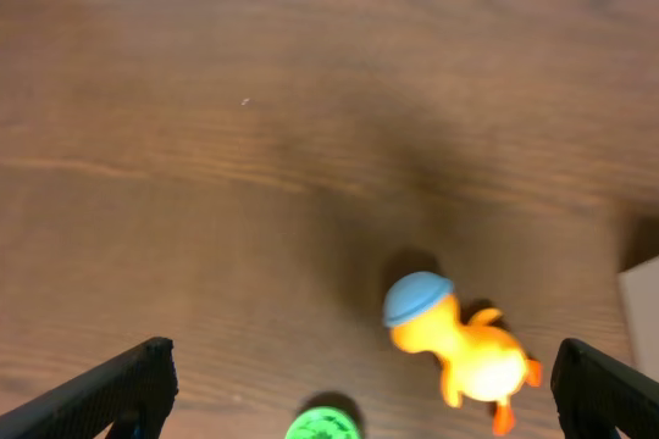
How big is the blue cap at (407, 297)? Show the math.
Actual span ≈ 4.8 cm
Endpoints: (383, 311), (444, 278)
Span in the image = sqrt((444 - 383)^2 + (311 - 278)^2) = 69 px
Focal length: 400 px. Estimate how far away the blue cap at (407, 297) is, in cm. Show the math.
Distance from the camera = focal length * actual span / span in the image = 400 * 4.8 / 69 = 27.8 cm
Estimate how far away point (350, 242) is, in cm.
33.7
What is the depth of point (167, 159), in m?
0.382
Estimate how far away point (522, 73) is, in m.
0.390
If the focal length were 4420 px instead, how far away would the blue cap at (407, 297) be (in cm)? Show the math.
Distance from the camera = focal length * actual span / span in the image = 4420 * 4.8 / 69 = 307.5 cm
